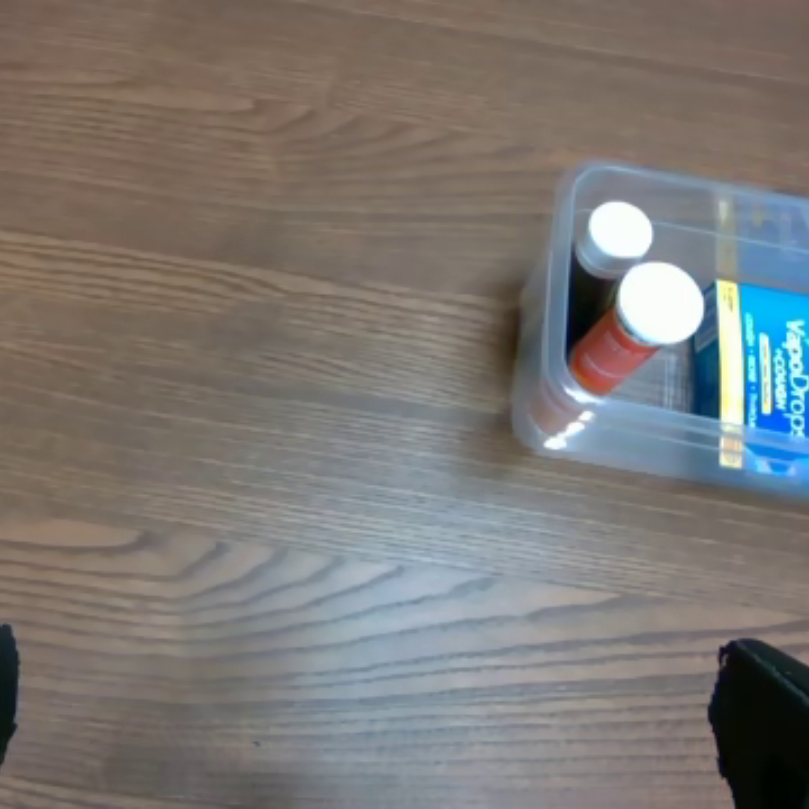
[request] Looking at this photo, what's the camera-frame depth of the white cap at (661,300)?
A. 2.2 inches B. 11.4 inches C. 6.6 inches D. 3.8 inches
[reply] B.
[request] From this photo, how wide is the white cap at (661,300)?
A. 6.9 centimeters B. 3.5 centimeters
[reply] B.
